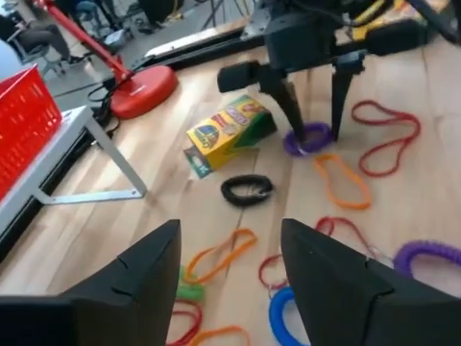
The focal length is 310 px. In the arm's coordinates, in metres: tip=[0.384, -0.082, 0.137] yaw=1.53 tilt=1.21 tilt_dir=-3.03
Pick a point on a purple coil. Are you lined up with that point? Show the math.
Purple coil: at (416, 248)
Spot straight below the gripper: below the picture
Error right in the picture ≈ 0.090 m
Error up in the picture ≈ 0.057 m
Picture right, in the arm's axes = (cos(yaw), sin(yaw)) = (cos(1.53), sin(1.53)) = (0.041, 0.999)
Picture up, in the arm's axes = (-sin(yaw), cos(yaw)) = (-0.999, 0.041)
Move = error right × picture right + error up × picture up = 0.090 × (0.041, 0.999) + 0.057 × (-0.999, 0.041) = (-0.053, 0.092) m
New position = tip + move = (0.384, -0.082) + (-0.053, 0.092) = (0.331, 0.010) m
Distance to move = √((-0.053)² + 0.092²) = 0.106 m
Lined up (within 0.02 m)? 0.106 ≥ 0.02, so no
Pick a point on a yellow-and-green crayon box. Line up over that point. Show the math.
Yellow-and-green crayon box: at (228, 134)
Spot straight below the gripper: below the picture
Error right in the picture ≈ -0.034 m
Error up in the picture ≈ 0.246 m
Picture right, in the arm's axes = (cos(yaw), sin(yaw)) = (cos(1.53), sin(1.53)) = (0.041, 0.999)
Picture up, in the arm's axes = (-sin(yaw), cos(yaw)) = (-0.999, 0.041)
Move = error right × picture right + error up × picture up = -0.034 × (0.041, 0.999) + 0.246 × (-0.999, 0.041) = (-0.247, -0.024) m
New position = tip + move = (0.384, -0.082) + (-0.247, -0.024) = (0.137, -0.106) m
Distance to move = √((-0.247)² + (-0.024)²) = 0.248 m
Lined up before moving (within 0.02 m)? 0.248 ≥ 0.02, so no
